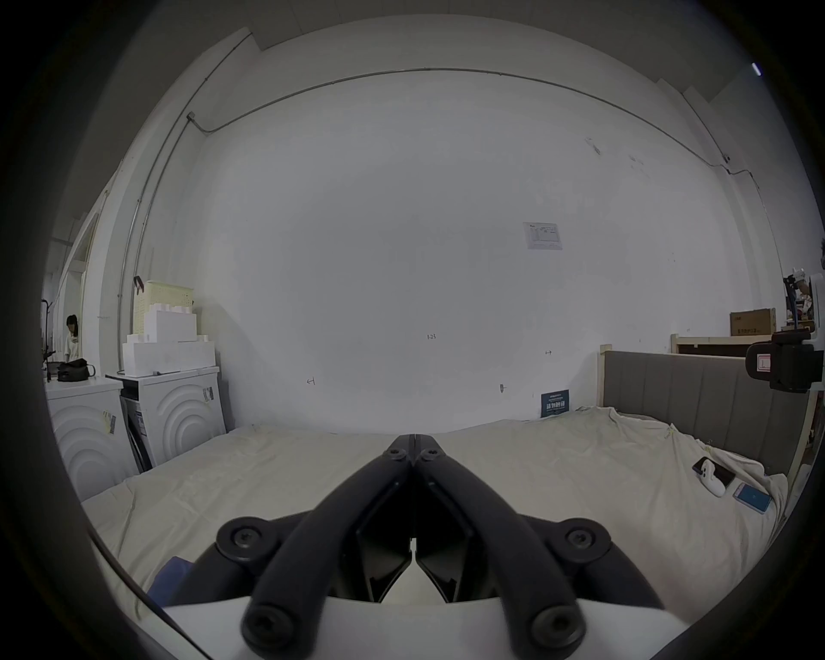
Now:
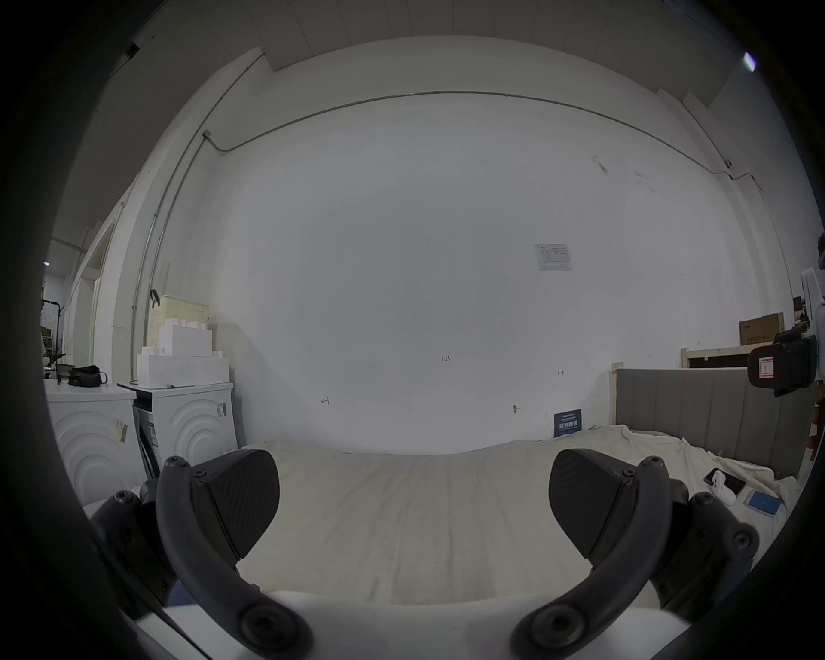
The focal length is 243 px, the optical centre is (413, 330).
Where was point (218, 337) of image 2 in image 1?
[203, 320]
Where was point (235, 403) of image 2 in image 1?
[221, 387]
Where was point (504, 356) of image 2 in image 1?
[491, 334]
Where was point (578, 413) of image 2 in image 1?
[565, 393]
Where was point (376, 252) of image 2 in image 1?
[360, 228]
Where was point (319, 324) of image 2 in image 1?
[303, 303]
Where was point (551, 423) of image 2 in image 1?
[537, 403]
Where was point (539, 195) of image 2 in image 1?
[530, 173]
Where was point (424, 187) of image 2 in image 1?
[411, 163]
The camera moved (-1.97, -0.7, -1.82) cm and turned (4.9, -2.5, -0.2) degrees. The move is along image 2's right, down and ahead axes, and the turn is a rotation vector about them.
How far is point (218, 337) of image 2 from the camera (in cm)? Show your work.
In image 1: (203, 320)
Lens distortion: too large to triangulate
Depth ≈ 132.1 cm
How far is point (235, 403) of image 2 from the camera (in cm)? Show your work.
In image 1: (221, 387)
Lens distortion: too large to triangulate
Depth ≈ 125.1 cm
